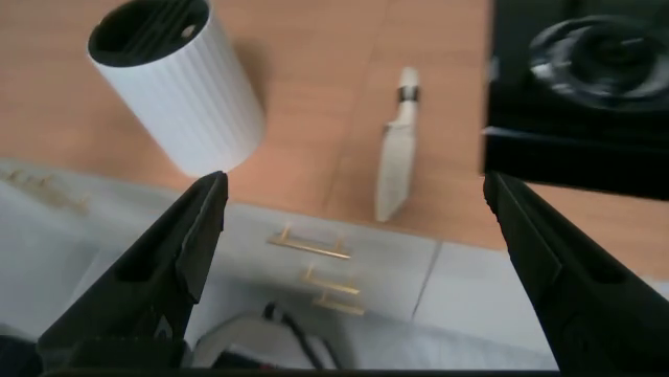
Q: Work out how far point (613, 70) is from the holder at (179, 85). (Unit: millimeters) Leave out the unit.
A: 594
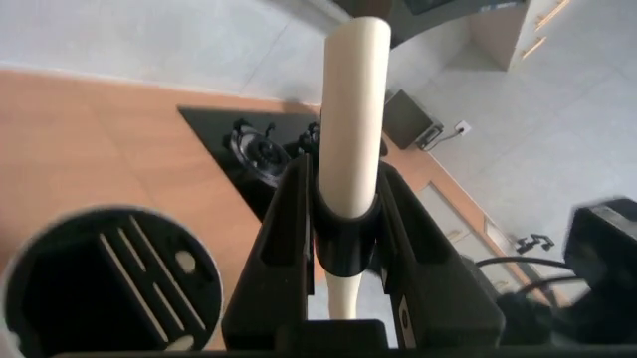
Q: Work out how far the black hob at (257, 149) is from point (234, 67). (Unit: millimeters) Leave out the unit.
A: 246
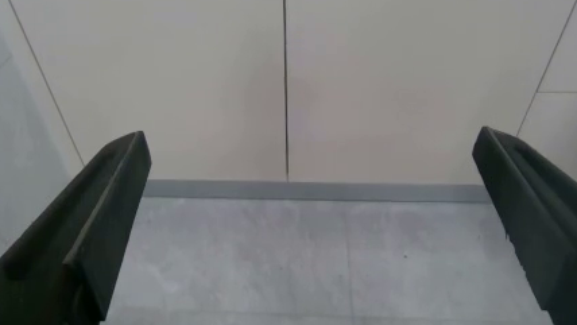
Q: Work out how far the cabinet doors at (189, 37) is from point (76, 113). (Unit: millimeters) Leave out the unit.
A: 279
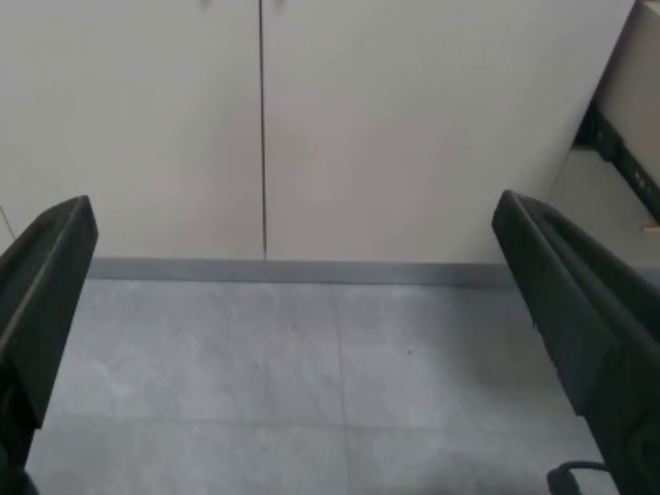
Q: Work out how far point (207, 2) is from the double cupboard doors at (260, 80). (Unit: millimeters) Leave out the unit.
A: 116
